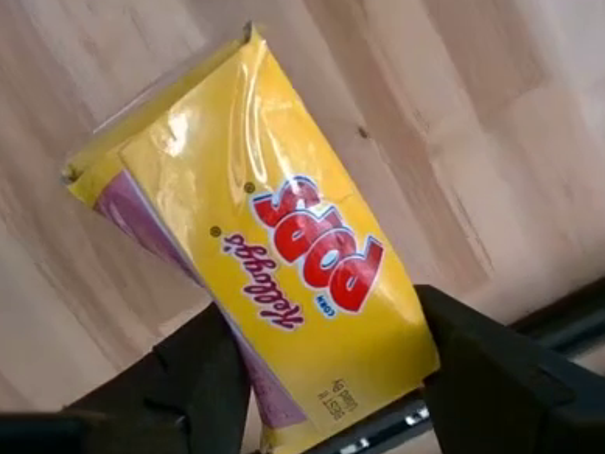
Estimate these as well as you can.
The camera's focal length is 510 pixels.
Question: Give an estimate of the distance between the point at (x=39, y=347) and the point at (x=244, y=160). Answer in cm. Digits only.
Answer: 22.0

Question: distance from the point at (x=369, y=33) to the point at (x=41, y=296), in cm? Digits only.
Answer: 19.5

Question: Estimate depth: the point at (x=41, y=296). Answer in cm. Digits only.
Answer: 24.0

